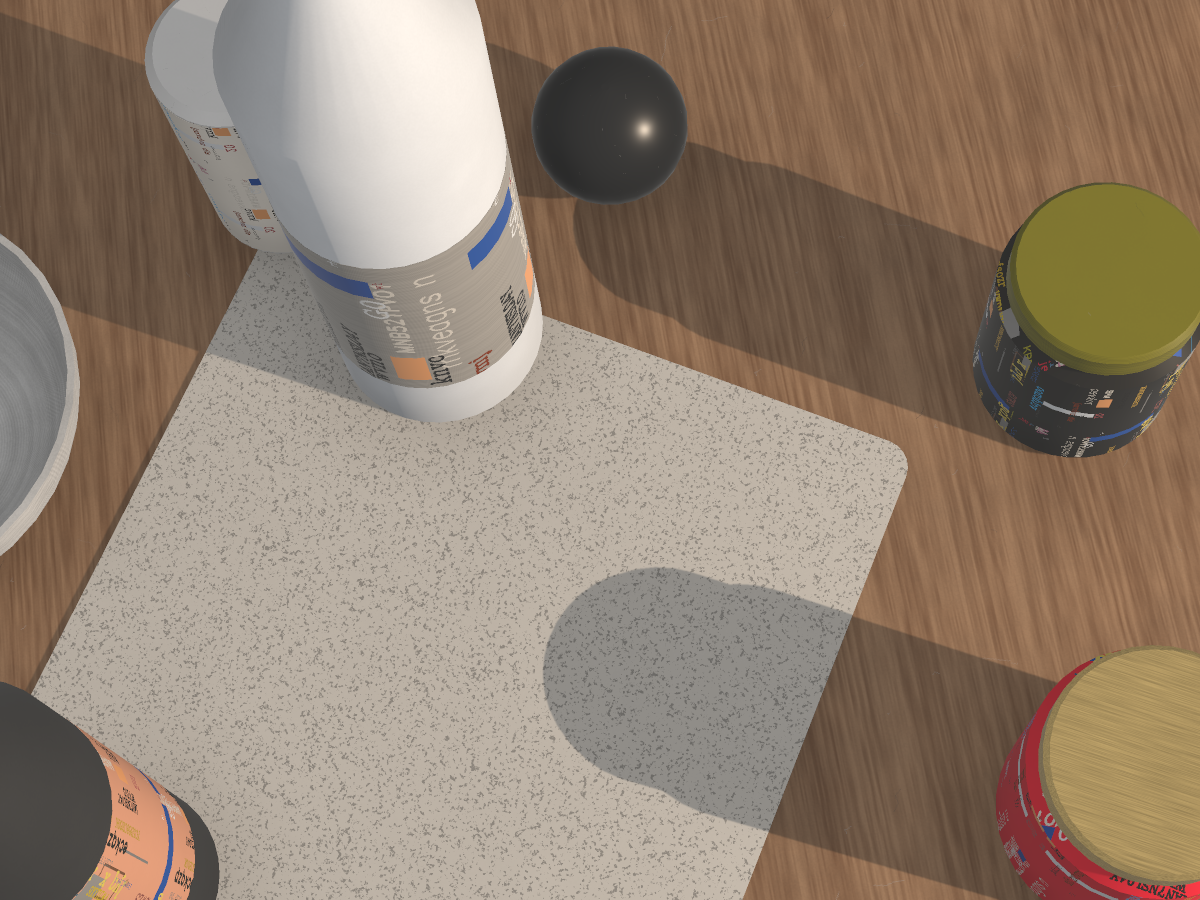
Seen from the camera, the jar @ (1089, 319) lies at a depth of 75.6 cm.
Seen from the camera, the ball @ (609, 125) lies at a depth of 83.9 cm.
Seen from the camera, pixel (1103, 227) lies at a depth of 76.8 cm.
